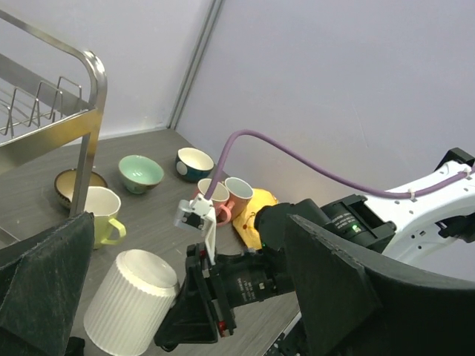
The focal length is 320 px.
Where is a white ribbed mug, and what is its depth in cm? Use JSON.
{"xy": [137, 291], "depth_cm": 34.6}
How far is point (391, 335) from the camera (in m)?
0.068
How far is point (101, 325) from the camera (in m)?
0.355
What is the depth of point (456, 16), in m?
0.636
